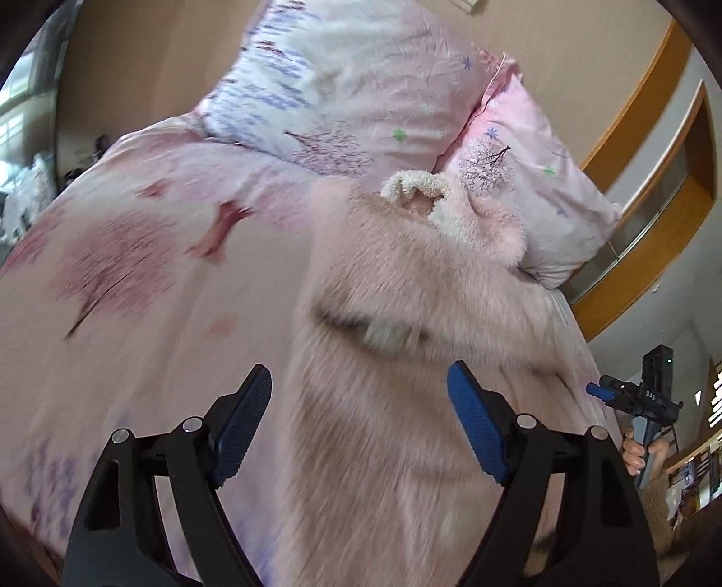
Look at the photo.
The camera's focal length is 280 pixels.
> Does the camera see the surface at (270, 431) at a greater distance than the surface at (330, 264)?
No.
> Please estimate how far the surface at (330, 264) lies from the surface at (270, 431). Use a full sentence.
In the real scene, the surface at (330, 264) and the surface at (270, 431) are separated by 13.2 cm, point to point.
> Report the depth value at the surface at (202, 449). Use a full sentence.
By my estimate, the surface at (202, 449) is 6.3 cm from the camera.
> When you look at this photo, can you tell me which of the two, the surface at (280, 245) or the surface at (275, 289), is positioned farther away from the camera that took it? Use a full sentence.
Out of the surface at (280, 245) and the surface at (275, 289), the one further from the camera is the surface at (280, 245).
